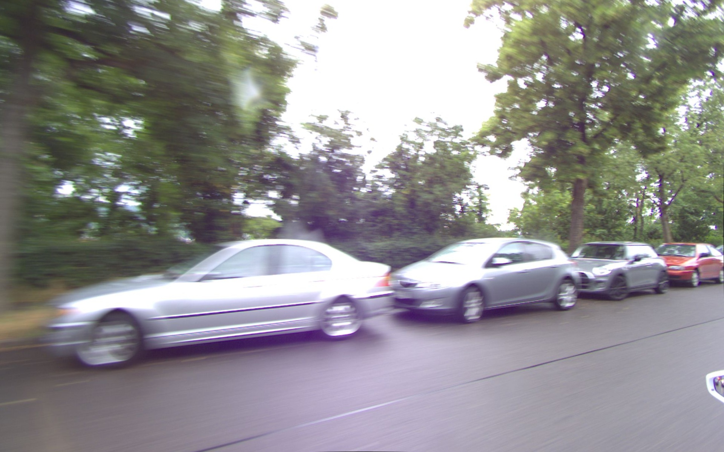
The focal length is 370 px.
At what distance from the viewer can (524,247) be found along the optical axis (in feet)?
24.5

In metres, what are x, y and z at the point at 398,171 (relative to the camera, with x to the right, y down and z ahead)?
(1.51, -2.47, 16.60)

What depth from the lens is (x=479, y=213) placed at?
26597mm

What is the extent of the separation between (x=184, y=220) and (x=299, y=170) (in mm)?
3765

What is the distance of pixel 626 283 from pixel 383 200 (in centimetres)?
937

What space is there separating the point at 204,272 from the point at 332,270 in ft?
5.75

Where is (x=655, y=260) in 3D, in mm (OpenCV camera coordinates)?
(8231, 876, 10495)

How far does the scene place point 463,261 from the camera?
270 inches

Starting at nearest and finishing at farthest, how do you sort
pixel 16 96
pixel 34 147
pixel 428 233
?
pixel 16 96 → pixel 34 147 → pixel 428 233

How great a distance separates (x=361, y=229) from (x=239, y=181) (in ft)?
18.9

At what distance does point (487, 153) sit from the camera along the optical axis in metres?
18.1

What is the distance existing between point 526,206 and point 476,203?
7099mm

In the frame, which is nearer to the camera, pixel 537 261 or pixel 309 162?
pixel 537 261

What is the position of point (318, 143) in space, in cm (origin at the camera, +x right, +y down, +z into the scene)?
(-179, -316, 1427)

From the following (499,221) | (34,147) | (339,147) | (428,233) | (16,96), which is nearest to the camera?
(16,96)

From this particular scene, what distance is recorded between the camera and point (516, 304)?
8.06m

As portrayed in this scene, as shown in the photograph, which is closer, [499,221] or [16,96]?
[16,96]

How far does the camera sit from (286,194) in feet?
40.9

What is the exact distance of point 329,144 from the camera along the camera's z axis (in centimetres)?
1252

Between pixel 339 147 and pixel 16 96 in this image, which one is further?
pixel 339 147

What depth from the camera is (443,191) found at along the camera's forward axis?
14.4m

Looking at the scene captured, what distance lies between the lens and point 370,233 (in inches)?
570

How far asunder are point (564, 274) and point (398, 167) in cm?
977
